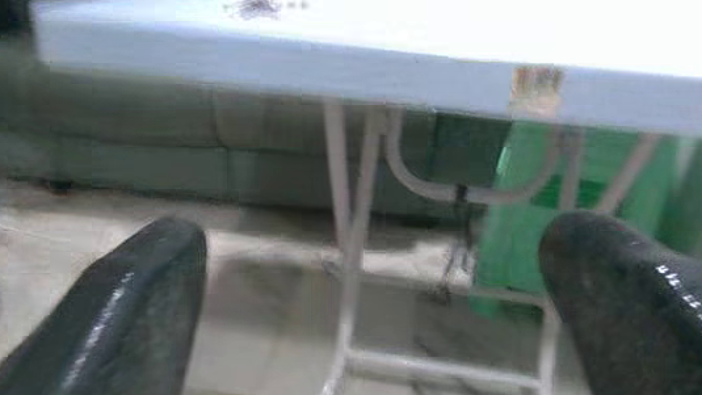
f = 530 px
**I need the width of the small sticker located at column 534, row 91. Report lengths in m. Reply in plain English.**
The physical width of the small sticker located at column 534, row 91 comes out to 0.030m.

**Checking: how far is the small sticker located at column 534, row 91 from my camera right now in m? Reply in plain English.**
By my estimate, the small sticker located at column 534, row 91 is 0.349m from the camera.

